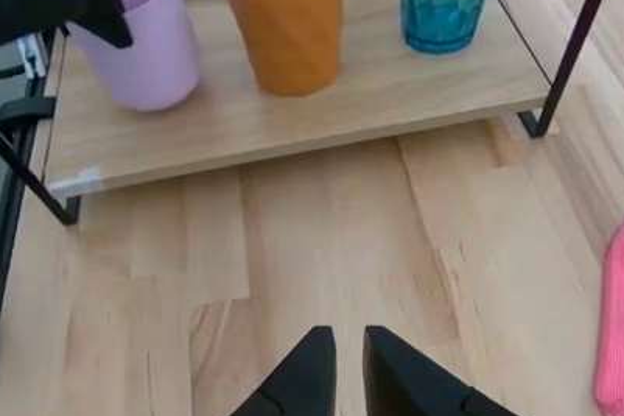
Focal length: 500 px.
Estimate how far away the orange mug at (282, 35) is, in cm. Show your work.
True size ≈ 7.4 cm
Opposite edges: (241, 35), (341, 35)
Size in pixels = 341 − 241 = 100 px
Distance = focal length × true size / size in pixels = 500 × 7.4 / 100 = 37.0 cm
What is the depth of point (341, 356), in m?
0.341
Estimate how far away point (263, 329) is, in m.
0.356
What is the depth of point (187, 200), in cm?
42.4
